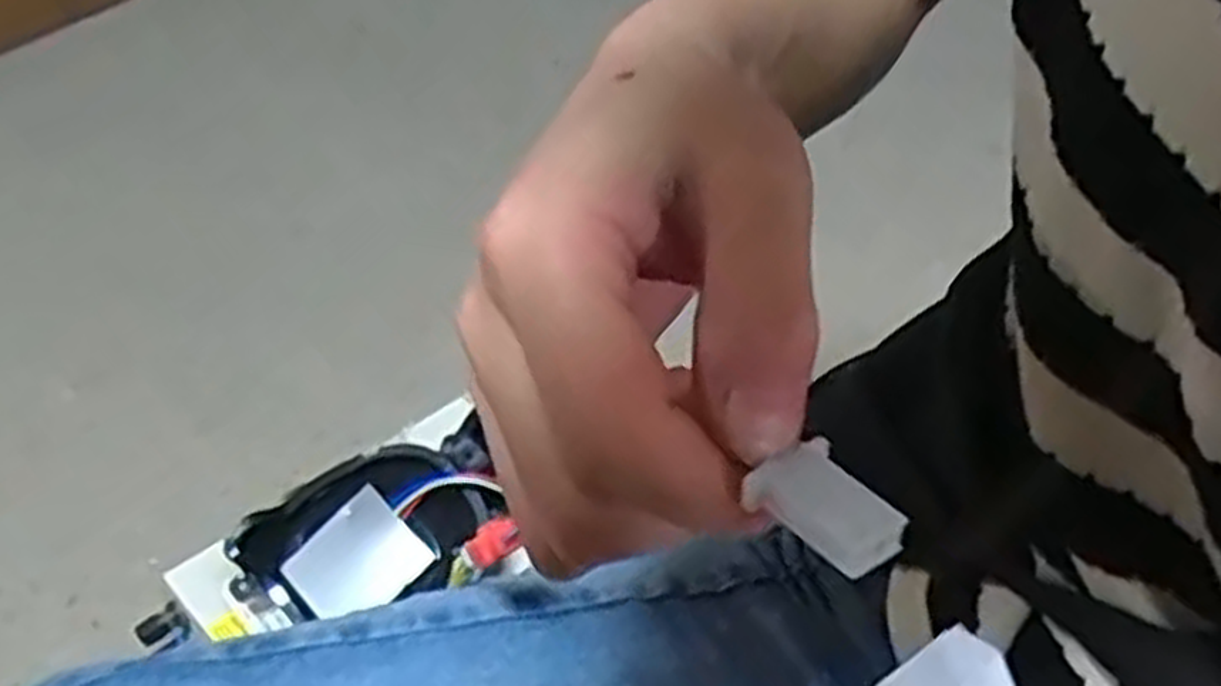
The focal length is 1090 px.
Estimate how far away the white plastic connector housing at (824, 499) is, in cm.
15.3
